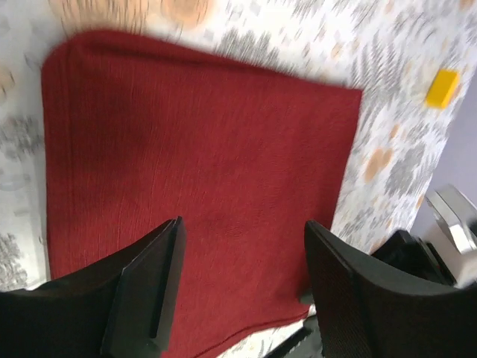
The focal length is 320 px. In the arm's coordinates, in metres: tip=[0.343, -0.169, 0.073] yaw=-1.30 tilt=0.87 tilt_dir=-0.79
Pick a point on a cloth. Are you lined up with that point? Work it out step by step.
Cloth: at (193, 136)
Spot straight below the gripper: (172, 183)
Gap right in the image ≈ 0.015 m
Gap up in the image ≈ 0.025 m
Image right, in the arm's axes = (cos(yaw), sin(yaw)) = (cos(-1.30), sin(-1.30)) = (0.267, -0.964)
Image up, in the arm's axes = (-sin(yaw), cos(yaw)) = (0.964, 0.267)
Move = gap right * image right + gap up * image up = 0.015 * (0.267, -0.964) + 0.025 * (0.964, 0.267) = (0.028, -0.008) m
Goal = tip + move = (0.343, -0.169) + (0.028, -0.008) = (0.371, -0.177) m
Distance to move = sqrt(0.028^2 + (-0.008)^2) = 0.029 m
Lined up (within 0.02 m)? 0.029 >= 0.02, so no
